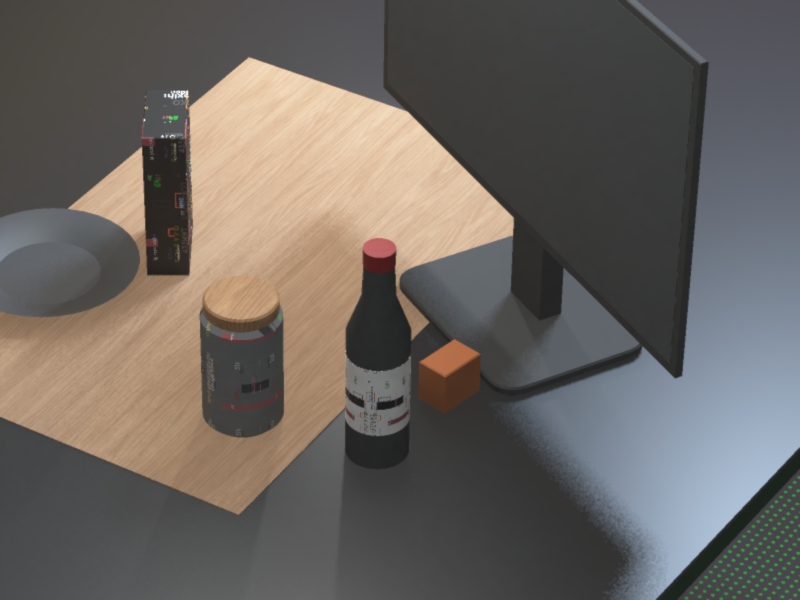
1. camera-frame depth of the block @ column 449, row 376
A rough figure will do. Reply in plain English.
Relative to the camera, the block @ column 449, row 376 sits at a depth of 10 feet.
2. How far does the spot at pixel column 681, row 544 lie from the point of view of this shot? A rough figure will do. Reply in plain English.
The camera is separated from the spot at pixel column 681, row 544 by 10 feet.
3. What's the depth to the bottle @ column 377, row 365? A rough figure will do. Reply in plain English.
Seen from the camera, the bottle @ column 377, row 365 lies at a depth of 10 feet.
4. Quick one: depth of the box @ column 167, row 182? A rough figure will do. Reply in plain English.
From the lens, the box @ column 167, row 182 is about 10 feet away.
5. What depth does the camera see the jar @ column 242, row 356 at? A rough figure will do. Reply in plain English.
The camera is separated from the jar @ column 242, row 356 by 10 feet.
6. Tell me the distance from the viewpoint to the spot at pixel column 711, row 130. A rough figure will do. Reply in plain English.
In this image, the depth of the spot at pixel column 711, row 130 is roughly 11 feet.
